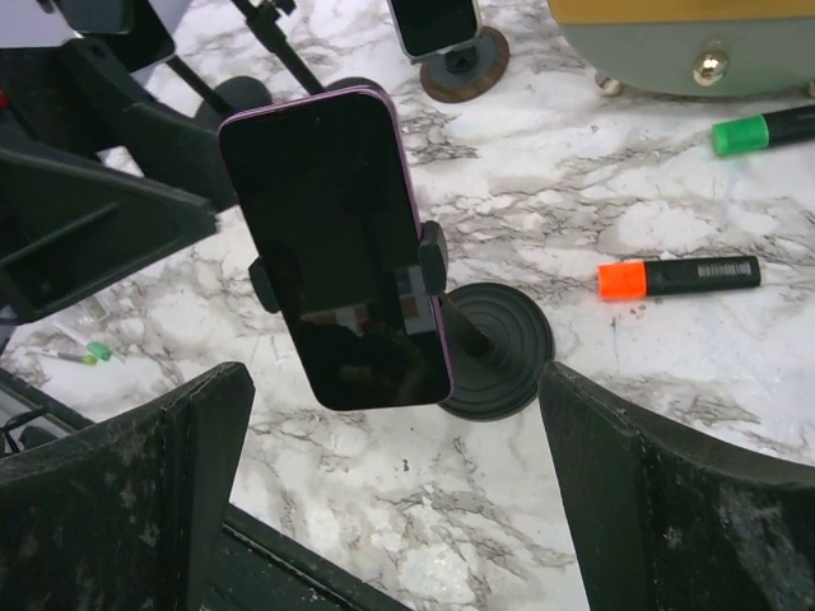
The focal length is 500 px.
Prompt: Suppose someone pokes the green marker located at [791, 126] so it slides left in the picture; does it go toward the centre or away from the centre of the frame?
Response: toward the centre

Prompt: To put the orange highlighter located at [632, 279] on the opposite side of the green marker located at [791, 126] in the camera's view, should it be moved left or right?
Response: right

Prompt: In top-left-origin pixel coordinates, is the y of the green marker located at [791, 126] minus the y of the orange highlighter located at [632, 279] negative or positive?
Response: negative

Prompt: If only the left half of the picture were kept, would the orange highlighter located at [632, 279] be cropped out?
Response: yes

